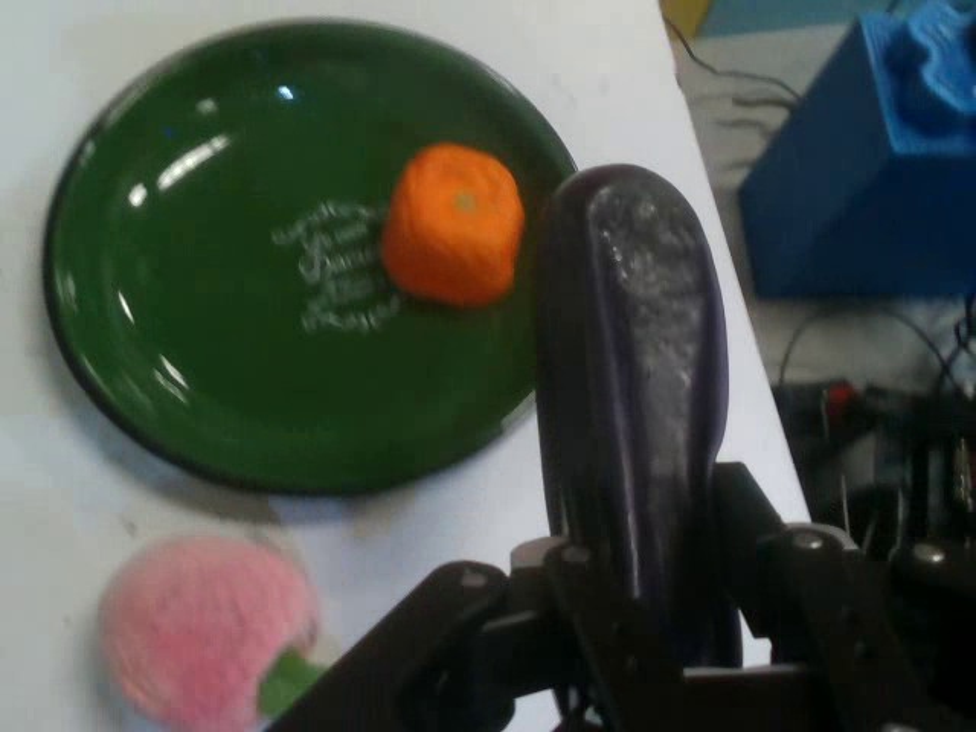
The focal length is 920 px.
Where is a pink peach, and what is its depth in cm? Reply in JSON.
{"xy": [200, 622], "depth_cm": 29.6}
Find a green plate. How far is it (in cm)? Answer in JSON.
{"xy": [185, 292], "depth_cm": 38.3}
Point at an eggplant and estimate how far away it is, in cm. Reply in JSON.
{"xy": [629, 389], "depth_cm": 17.7}
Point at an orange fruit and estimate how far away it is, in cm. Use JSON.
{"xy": [453, 224], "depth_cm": 35.7}
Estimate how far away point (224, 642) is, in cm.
29.5
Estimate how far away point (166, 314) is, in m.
0.376
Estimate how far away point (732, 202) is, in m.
1.276
